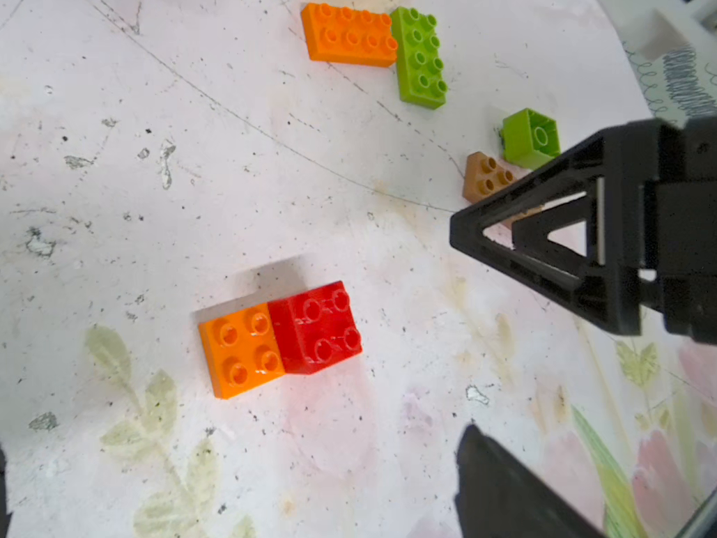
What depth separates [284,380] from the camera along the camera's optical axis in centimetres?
23.2

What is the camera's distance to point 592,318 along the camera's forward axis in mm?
195

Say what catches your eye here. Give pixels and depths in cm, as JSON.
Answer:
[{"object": "long green brick", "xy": [419, 58], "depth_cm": 32.0}, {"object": "long orange brick", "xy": [348, 33], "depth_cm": 28.0}, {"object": "green square", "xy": [531, 137], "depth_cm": 35.7}, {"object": "red brick", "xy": [313, 327], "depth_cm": 21.3}]

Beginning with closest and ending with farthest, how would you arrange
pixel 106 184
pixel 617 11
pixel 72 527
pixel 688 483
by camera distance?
pixel 72 527, pixel 106 184, pixel 617 11, pixel 688 483

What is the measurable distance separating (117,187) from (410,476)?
0.658 feet

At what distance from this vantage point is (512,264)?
22.4cm

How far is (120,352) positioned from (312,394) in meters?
0.096

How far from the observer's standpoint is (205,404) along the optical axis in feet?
0.670

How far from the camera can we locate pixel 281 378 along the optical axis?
231 millimetres

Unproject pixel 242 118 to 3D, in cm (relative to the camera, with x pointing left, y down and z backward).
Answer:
(6.2, -7.5, -23.8)

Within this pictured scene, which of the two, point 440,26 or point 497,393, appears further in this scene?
point 440,26

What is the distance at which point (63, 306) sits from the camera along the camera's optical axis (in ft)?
0.558

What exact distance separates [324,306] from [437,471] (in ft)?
0.385

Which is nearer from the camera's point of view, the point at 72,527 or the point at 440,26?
the point at 72,527

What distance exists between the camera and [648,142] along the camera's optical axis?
0.595 ft

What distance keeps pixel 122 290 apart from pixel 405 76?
224mm

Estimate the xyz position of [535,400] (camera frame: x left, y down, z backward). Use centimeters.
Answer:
(-10.2, 7.3, -34.4)

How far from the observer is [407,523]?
0.868 feet
